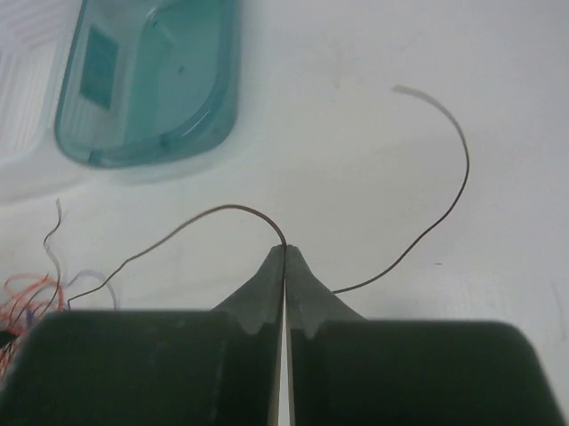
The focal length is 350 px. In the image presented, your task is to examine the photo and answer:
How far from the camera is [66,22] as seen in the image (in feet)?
1.622

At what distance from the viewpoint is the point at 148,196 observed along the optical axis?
0.473 meters

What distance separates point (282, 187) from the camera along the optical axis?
0.415 meters

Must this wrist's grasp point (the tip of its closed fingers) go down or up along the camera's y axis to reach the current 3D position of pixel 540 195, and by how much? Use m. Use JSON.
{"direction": "up", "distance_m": 0.035}

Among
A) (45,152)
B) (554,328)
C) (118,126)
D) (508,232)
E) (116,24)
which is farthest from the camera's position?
(116,24)

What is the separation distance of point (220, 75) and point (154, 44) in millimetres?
272

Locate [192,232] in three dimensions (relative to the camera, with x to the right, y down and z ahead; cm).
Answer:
(-12.0, 2.2, 43.1)

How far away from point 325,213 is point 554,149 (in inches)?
9.13

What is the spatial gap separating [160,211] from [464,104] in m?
0.390

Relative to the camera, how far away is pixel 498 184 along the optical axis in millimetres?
342

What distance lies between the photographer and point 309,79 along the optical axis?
1.501ft

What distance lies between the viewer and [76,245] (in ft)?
1.586

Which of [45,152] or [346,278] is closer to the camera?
[346,278]

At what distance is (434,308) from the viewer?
1.045 feet

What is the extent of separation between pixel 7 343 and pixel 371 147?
528 mm

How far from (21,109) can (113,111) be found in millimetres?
240

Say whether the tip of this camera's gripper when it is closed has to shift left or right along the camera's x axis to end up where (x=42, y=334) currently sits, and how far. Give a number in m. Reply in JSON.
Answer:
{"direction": "left", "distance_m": 0.022}

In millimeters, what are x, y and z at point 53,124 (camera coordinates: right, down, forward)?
(-295, -112, 430)

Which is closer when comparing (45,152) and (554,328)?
(554,328)

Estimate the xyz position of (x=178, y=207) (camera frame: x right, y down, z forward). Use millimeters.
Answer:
(-144, -9, 452)

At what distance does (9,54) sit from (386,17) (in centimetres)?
67.1

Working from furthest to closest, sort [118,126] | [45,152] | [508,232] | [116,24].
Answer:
[116,24]
[118,126]
[45,152]
[508,232]

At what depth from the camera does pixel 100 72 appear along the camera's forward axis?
0.515 metres

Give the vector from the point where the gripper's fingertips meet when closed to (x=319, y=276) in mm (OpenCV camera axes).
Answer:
(34, 47, 213)

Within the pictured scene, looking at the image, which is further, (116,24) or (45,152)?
(116,24)

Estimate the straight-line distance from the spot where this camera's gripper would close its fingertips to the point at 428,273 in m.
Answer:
0.230

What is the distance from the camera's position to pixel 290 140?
0.434 metres
